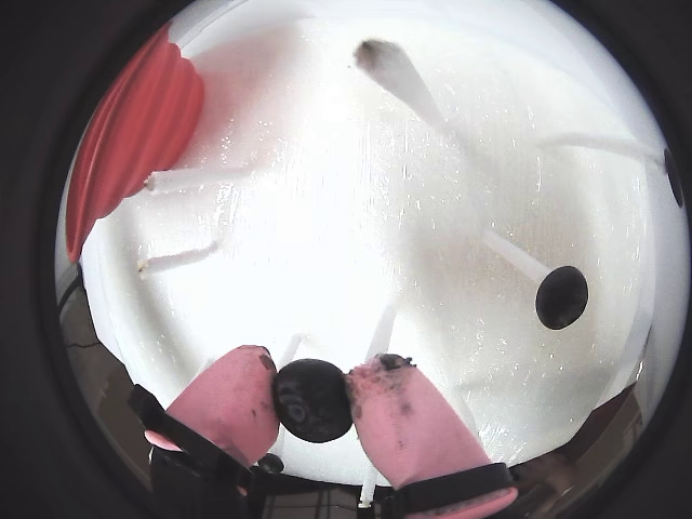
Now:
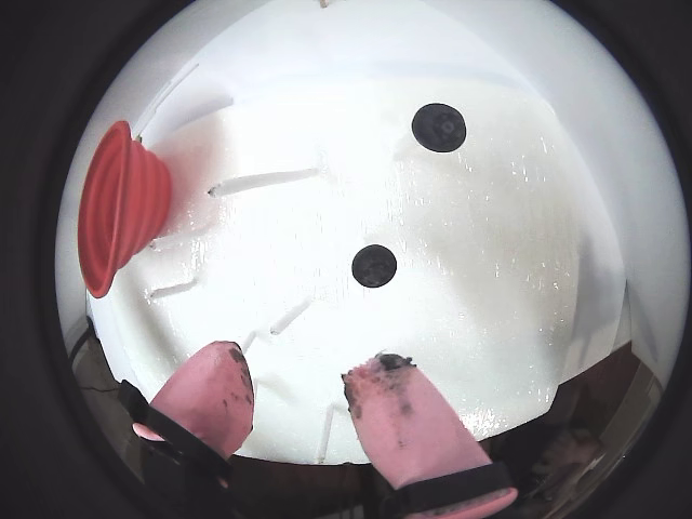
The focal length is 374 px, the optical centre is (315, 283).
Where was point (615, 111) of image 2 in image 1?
out of view
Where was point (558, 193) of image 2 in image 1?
out of view
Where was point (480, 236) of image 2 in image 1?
out of view
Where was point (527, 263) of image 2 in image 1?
out of view
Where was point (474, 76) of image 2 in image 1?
out of view
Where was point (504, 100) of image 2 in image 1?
out of view
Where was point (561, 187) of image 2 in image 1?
out of view
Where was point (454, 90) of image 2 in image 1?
out of view
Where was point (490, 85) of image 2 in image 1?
out of view
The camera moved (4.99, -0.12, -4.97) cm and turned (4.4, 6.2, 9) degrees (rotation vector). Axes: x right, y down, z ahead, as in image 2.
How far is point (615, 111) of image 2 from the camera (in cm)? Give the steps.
Match in image 1: out of view, so can't triangulate
Depth by eye ≈ 15.6 cm
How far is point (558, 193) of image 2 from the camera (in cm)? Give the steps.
Match in image 1: out of view, so can't triangulate
Depth by eye ≈ 16.1 cm
